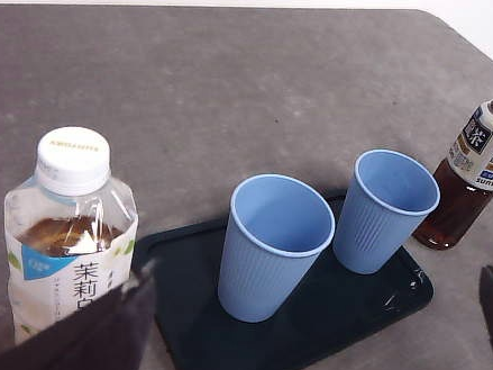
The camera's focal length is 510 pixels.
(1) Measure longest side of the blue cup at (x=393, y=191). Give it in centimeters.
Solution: 12.1 cm end to end.
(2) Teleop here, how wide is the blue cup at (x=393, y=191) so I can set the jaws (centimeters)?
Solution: That'd be about 7.1 cm.
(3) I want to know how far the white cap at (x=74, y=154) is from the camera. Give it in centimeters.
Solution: Close to 23.3 cm.
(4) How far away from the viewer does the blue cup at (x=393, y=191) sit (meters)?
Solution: The depth is 0.510 m.
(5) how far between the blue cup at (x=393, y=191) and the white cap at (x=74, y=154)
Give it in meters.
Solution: Roughly 0.336 m.
